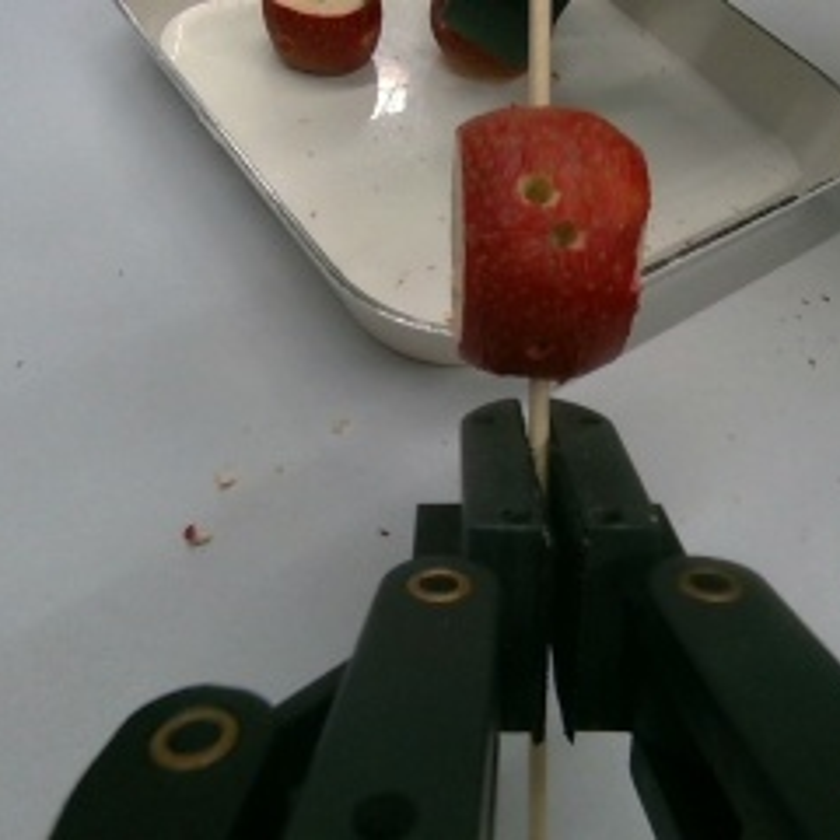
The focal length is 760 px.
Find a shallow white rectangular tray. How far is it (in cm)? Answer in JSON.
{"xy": [743, 124], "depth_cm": 20.9}
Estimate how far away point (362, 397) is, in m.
0.144
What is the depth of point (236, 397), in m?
0.140
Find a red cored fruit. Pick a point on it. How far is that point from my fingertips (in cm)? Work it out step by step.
Where the fingertips would meet: at (521, 463), depth ≈ 11.2 cm
Red cored fruit: at (551, 187), depth ≈ 6.8 cm
Forward = object depth - fingertip depth = 6.8 - 11.2 = -4.4 cm
Right of the fingertips ≈ -0.1 cm
Down from the fingertips ≈ -2.7 cm
Straight-line distance = √(forward² + right² + down²) = √((-4.4)² + (-0.1)² + (-2.7)²) = 5.2 cm
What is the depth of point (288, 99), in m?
0.184
